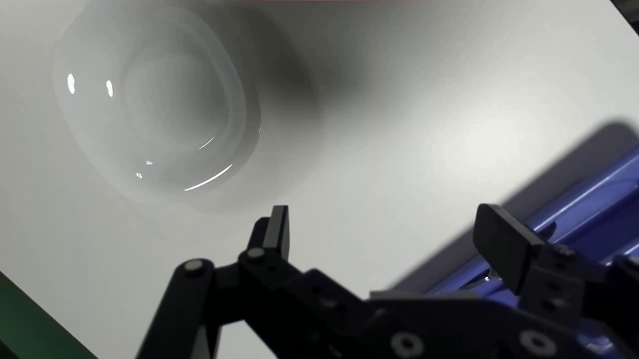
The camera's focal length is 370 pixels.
**Question:** From where this photo was taken, how far away is the blue tray located at column 589, row 207, in cm? Answer in a sentence.
**Answer:** The depth is 34 centimetres.

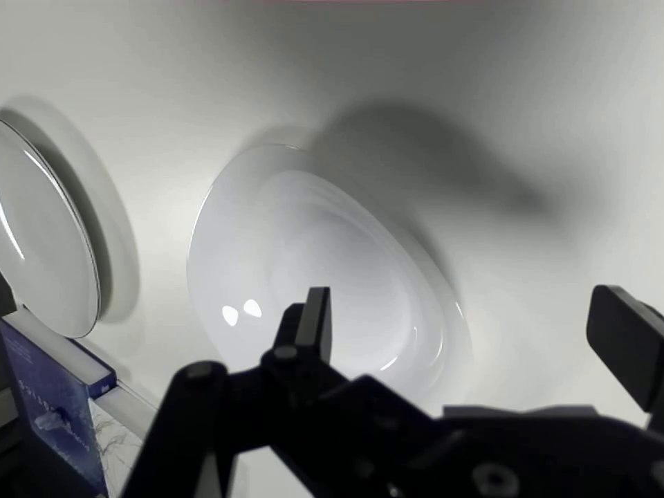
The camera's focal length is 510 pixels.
**Question:** From where this photo was taken, how far away is the spot at column 52, row 223, in cm? Answer in a sentence.
**Answer:** The depth is 52 centimetres.

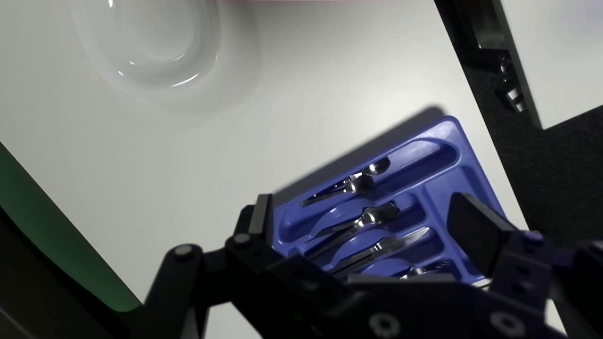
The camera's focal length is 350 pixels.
**Question:** From where this photo was taken, how far away is the spot at column 458, row 211, in cm? Answer in a sentence.
**Answer:** The depth is 16 centimetres.

